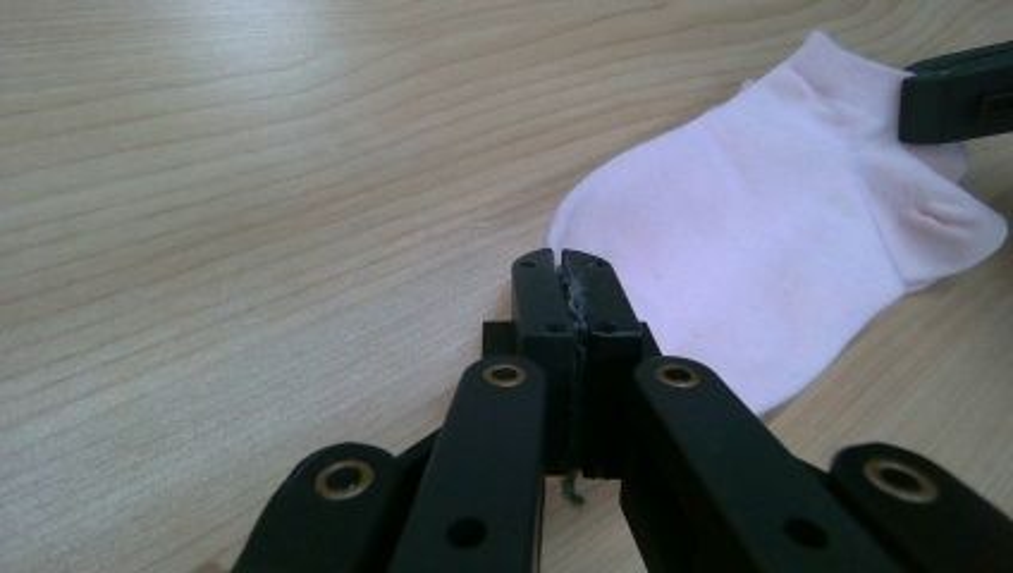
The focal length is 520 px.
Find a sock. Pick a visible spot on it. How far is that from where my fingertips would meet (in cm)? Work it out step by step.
Where the fingertips would meet: pixel (553, 316), depth ≈ 11.2 cm
Sock: pixel (768, 220), depth ≈ 16.5 cm
Forward = object depth − fingertip depth = 16.5 − 11.2 = 5.3 cm
Right of the fingertips ≈ 7.4 cm
Down from the fingertips ≈ -2.7 cm
Total distance = √(forward² + right² + down²) = √(5.3² + 7.4² + (-2.7)²) = 9.5 cm
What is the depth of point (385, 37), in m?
0.17
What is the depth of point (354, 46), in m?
0.16
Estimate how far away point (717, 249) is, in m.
0.15
